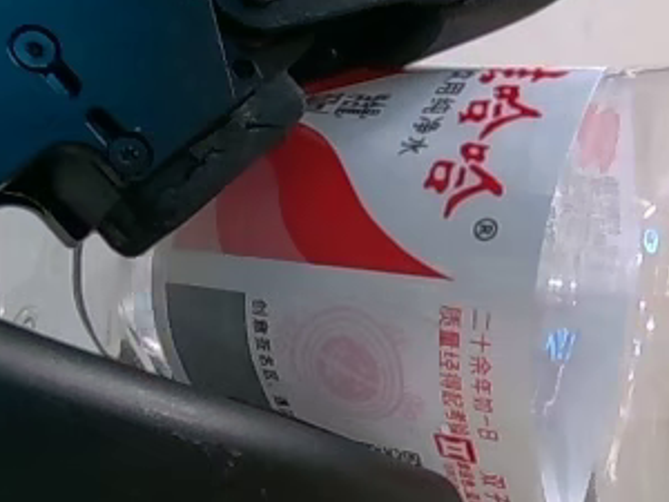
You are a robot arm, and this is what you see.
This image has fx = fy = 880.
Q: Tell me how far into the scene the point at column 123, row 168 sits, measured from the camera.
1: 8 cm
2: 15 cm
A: 1
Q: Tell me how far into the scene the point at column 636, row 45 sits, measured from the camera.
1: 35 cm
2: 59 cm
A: 2
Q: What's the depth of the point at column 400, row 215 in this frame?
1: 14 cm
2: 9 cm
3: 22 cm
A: 2
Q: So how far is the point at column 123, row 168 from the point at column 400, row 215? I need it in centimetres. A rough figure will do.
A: 3 cm
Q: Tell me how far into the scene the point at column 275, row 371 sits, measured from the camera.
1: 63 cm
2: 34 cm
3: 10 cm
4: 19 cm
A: 3
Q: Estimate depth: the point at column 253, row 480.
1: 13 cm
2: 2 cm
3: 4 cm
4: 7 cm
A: 4
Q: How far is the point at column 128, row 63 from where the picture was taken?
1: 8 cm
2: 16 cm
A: 1
